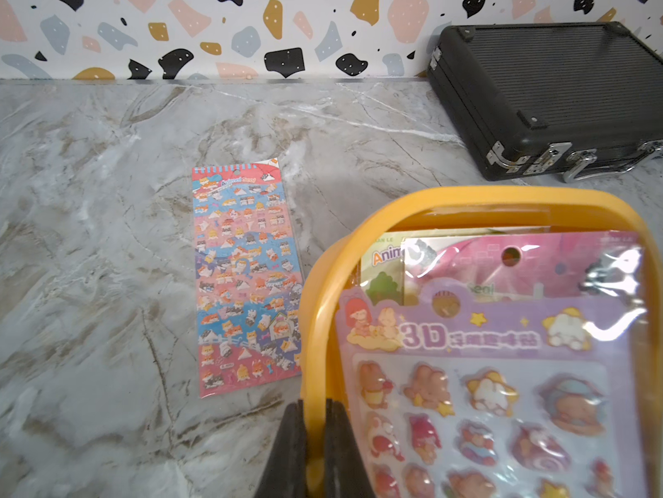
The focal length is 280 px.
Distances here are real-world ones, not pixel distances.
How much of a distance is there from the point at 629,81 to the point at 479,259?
1.451 ft

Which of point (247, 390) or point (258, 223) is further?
point (258, 223)

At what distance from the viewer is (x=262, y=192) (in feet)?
0.958

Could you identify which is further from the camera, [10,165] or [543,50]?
[543,50]

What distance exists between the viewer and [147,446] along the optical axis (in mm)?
182

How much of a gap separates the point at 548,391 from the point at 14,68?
587 mm

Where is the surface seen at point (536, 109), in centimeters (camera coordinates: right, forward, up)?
(21.9, 31.9, 14.0)

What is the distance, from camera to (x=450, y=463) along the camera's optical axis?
116 mm

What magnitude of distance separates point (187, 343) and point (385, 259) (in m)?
0.183

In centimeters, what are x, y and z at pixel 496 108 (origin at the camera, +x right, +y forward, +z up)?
(17.9, 32.2, 14.3)

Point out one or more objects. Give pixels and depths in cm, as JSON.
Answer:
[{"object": "storage box", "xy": [481, 198], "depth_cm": 10.7}]

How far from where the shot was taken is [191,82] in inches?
14.23

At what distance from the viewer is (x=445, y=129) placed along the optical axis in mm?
379

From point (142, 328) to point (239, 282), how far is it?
0.271ft

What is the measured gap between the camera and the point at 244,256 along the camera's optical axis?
0.256 meters

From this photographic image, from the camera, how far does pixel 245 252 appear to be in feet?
0.848

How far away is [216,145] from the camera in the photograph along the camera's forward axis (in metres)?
0.314

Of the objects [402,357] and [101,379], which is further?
[101,379]
